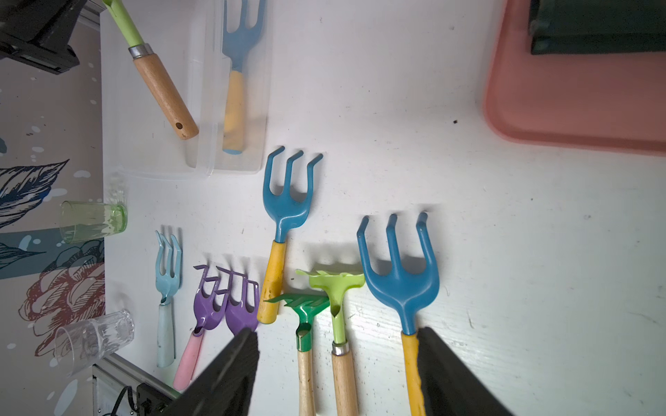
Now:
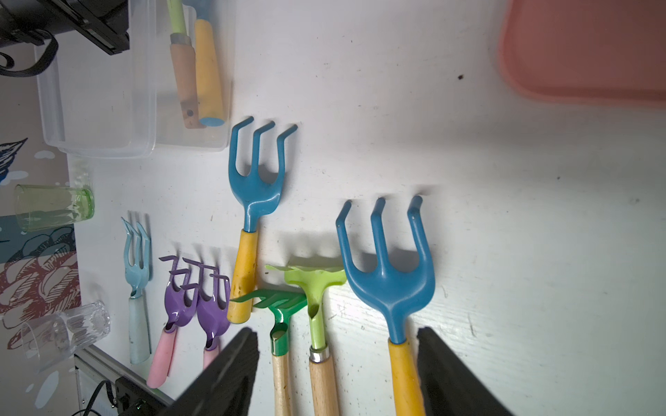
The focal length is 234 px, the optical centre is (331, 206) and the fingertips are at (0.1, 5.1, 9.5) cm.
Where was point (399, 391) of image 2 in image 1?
[411, 376]
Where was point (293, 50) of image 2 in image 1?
[320, 95]
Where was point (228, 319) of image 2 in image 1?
[257, 320]
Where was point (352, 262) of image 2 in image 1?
[370, 266]
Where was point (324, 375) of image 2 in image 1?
[345, 366]
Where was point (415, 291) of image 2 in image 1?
[424, 290]
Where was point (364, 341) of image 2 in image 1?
[379, 337]
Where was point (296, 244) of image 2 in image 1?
[320, 253]
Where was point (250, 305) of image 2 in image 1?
[277, 307]
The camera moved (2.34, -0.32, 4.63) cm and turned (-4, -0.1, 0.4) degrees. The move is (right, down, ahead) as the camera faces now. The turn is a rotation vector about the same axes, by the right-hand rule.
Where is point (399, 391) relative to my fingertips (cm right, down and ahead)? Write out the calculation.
In image 1: (411, 376)
Lens distortion: small
With the camera's turn undone = (411, 376) rotated by (4, 0.1, -0.4) degrees = (409, 352)
Shift in y = 352 - 391 = -39 px
Pixels from centre = 352 - 206 = 146 px
Depth = (focal length × move down - pixels from centre × move ahead) / shift = (234 × (-0.32) - 146 × 4.63) / (-39) = (-74.88 - 675.98) / (-39) = -750.86 / (-39) = 19.3 cm
Right of the camera ≈ 5.6 cm
Down from the camera ≈ 14.3 cm
From the fingertips = (right, down, depth) - fingertips = (5.6, 14.3, 19.3) - (0.1, 5.1, 9.5) = (5.5, 9.2, 9.8) cm
Would closing now pinch that exact spot? no
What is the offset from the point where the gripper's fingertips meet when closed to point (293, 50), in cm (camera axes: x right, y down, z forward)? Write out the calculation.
In image 1: (320, 95)
Lens distortion: small
With the camera's turn undone = (320, 95) rotated by (4, 0.1, -0.4) degrees = (319, 74)
Shift in x = 319 - 293 = 26 px
Pixels from centre = 319 - 331 = -12 px
Depth = (focal length × move right - pixels from centre × move ahead) / shift = (234 × 2.34 - (-12) × 4.63) / 26 = (547.56 - (-55.56)) / 26 = 603.12 / 26 = 23.2 cm
Right of the camera ≈ -3.8 cm
Down from the camera ≈ -14.4 cm
From the fingertips = (right, down, depth) - fingertips = (-3.8, -14.4, 23.2) - (0.1, 5.1, 9.5) = (-3.9, -19.5, 13.7) cm
Would closing now pinch that exact spot? no
